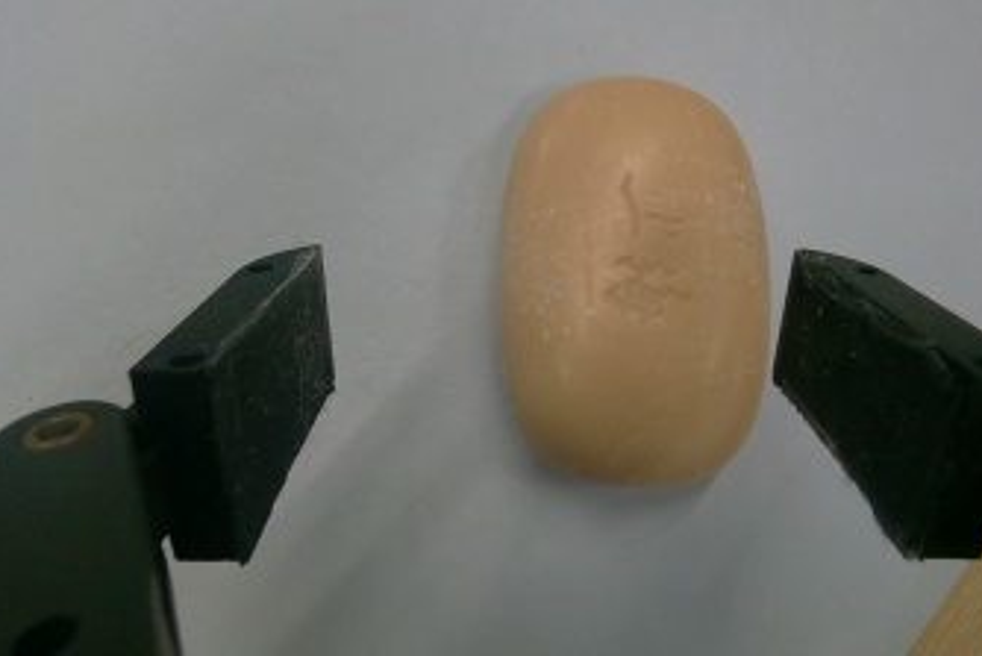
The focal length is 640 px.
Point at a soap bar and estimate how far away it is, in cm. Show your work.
Position in the image: (633, 283)
Opposite edges: (635, 77), (635, 483)
Apparent size = 483 - 77 = 406 px
Physical size ≈ 8.9 cm
Distance from the camera = focal length * physical size / apparent size = 640 * 8.9 / 406 = 14.0 cm
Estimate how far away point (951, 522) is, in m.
0.073
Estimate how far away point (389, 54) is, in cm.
16.7
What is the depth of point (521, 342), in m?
0.132
